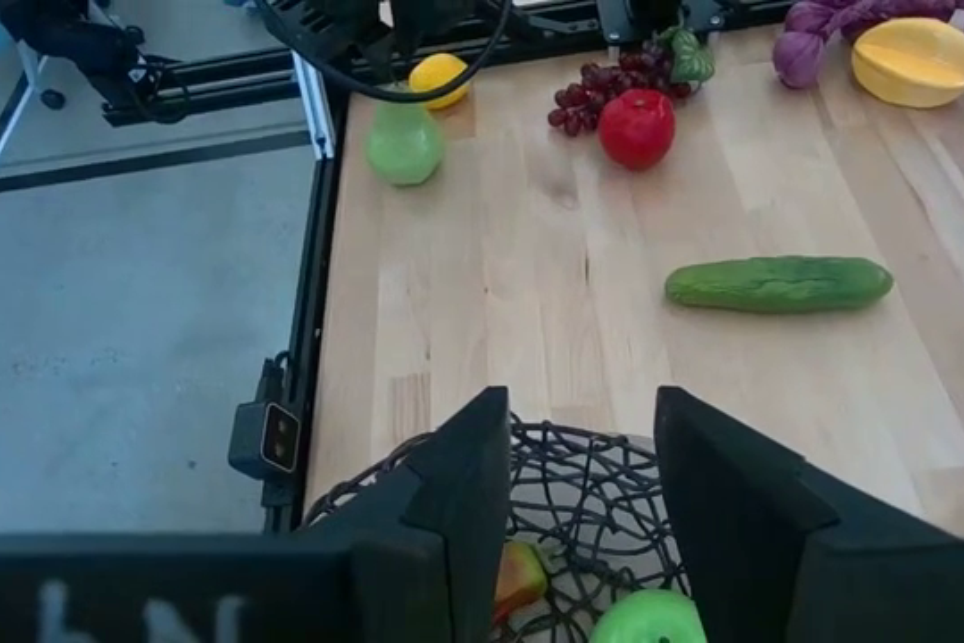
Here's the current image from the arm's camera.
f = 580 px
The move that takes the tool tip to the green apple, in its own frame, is 6.0 cm right, 19.6 cm down and 12.9 cm forward.
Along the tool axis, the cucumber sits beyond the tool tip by 32.0 cm.
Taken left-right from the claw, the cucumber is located 17.5 cm right.
